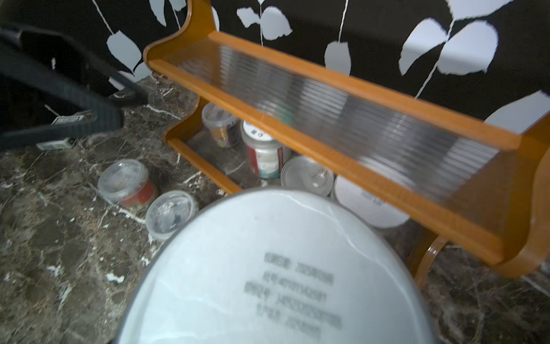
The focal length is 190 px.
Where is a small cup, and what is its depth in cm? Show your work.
Location: (127, 187)
Edges: (114, 163), (136, 207)
Apparent size = √((136 - 114)² + (207 - 163)²) = 49 px
Actual size ≈ 7.7 cm
Depth = focal length × actual size / apparent size = 190 × 7.7 / 49 = 29.9 cm
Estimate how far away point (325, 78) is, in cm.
26.7
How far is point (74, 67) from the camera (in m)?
0.178
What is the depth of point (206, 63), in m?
0.315
